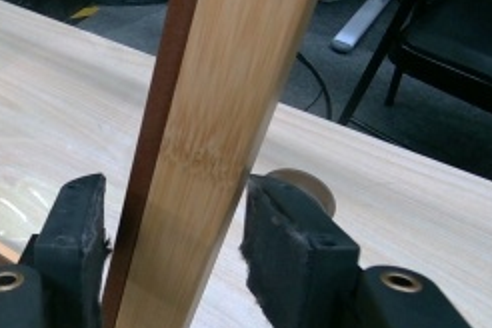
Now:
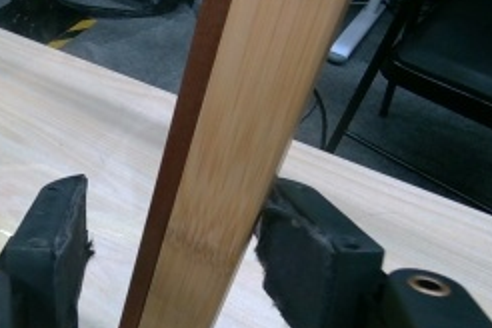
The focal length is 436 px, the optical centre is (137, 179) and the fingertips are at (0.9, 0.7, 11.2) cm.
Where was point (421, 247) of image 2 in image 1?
[431, 216]
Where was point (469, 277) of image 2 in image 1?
[481, 246]
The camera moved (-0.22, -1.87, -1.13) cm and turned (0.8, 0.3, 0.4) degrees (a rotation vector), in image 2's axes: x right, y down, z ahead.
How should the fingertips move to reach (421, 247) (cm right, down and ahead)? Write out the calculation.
Same point in image 1: (431, 216)
Lens distortion: small
Corrected for the turn = (431, 216) rotated by (-0.8, -0.3, -0.4) degrees = (428, 220)
Shift in y = 220 − 247 = -27 px
Pixels from centre = 220 − 179 = 41 px
Depth = (focal length × move down − pixels from centre × move ahead) ÷ shift = (436 × (-1.87) − 41 × (-1.13)) ÷ (-27) = (-815.32 − (-46.33)) ÷ (-27) = -768.99 ÷ (-27) = 28.5 cm
Right of the camera = (x − centre x) × depth ÷ focal length = (421 − 137) × 28.5 ÷ 436 = 18.6 cm
Down from the camera = (y − centre y) × depth ÷ focal length = (247 − 179) × 28.5 ÷ 436 = 4.4 cm
Offset = (right, down, depth) − fingertips = (18.6, 4.4, 28.5) − (0.9, 0.7, 11.2) = (17.7, 3.7, 17.3) cm
Between the fingers? no
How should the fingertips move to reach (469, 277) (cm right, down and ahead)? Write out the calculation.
Same point in image 1: (481, 246)
Lens distortion: small
Corrected for the turn = (481, 246) rotated by (-0.8, -0.3, -0.4) degrees = (479, 250)
Shift in y = 250 − 277 = -27 px
Pixels from centre = 250 − 179 = 71 px
Depth = (focal length × move down − pixels from centre × move ahead) ÷ shift = (436 × (-1.87) − 71 × (-1.13)) ÷ (-27) = (-815.32 − (-80.23)) ÷ (-27) = -735.09 ÷ (-27) = 27.2 cm
Right of the camera ≈ 20.9 cm
Down from the camera ≈ 6.2 cm
Offset = (right, down, depth) − fingertips = (20.9, 6.2, 27.2) − (0.9, 0.7, 11.2) = (20.0, 5.5, 16.0) cm
Between the fingers? no
